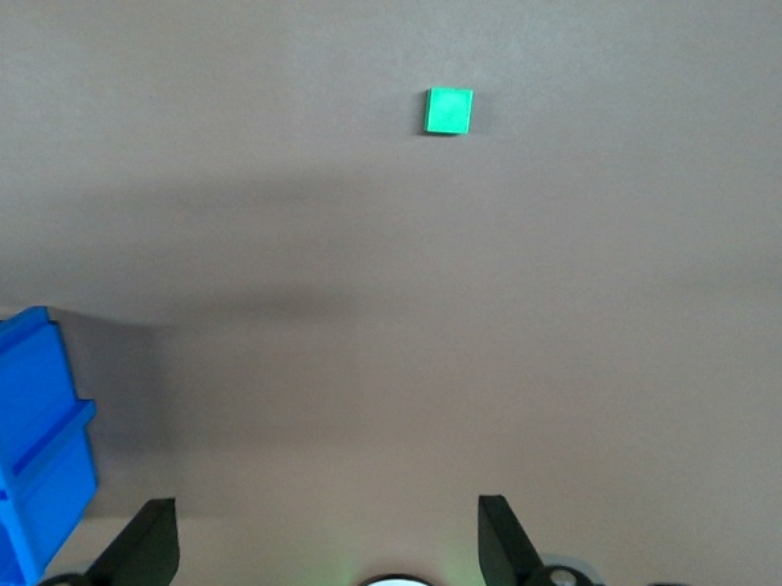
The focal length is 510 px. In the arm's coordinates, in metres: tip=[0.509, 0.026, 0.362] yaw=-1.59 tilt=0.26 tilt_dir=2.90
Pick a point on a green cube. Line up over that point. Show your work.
Green cube: pixel (447, 105)
Spot straight below the gripper: (368, 246)
Error right in the image ≈ 0.069 m
Error up in the image ≈ 0.128 m
Image right, in the arm's axes = (cos(yaw), sin(yaw)) = (cos(-1.59), sin(-1.59)) = (-0.019, -1.000)
Image up, in the arm's axes = (-sin(yaw), cos(yaw)) = (1.000, -0.019)
Move = error right · image right + error up · image up = 0.069 · (-0.019, -1.000) + 0.128 · (1.000, -0.019) = (0.127, -0.071) m
Target = tip + move = (0.509, 0.026) + (0.127, -0.071) = (0.636, -0.045) m
Length of the move = √(0.127² + (-0.071)²) = 0.145 m
Lined up before moving (within 0.02 m)? 0.145 ≥ 0.02, so no
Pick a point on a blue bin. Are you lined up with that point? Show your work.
Blue bin: pixel (16, 483)
Spot straight below the gripper: (368, 246)
Error right in the image ≈ -0.313 m
Error up in the image ≈ -0.185 m
Image right, in the arm's axes = (cos(yaw), sin(yaw)) = (cos(-1.59), sin(-1.59)) = (-0.019, -1.000)
Image up, in the arm's axes = (-sin(yaw), cos(yaw)) = (1.000, -0.019)
Move = error right · image right + error up · image up = -0.313 · (-0.019, -1.000) + (-0.185) · (1.000, -0.019) = (-0.179, 0.317) m
Target = tip + move = (0.509, 0.026) + (-0.179, 0.317) = (0.330, 0.343) m
Length of the move = √((-0.179)² + 0.317²) = 0.364 m
Lined up (within 0.02 m)? 0.364 ≥ 0.02, so no
